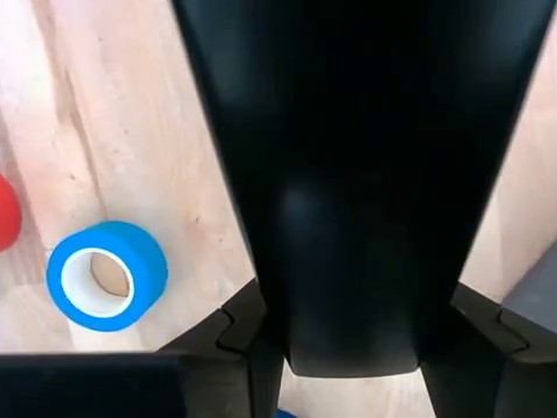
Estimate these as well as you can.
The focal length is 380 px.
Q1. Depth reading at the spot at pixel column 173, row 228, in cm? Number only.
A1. 23.5

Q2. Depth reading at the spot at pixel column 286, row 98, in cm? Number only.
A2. 4.4

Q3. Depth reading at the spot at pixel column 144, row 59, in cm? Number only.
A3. 21.8

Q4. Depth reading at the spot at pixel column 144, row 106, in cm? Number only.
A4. 22.3

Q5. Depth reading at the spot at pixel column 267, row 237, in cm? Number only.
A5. 6.1

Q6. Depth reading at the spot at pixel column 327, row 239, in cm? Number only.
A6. 6.0

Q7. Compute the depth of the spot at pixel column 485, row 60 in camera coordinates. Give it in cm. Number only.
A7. 3.9

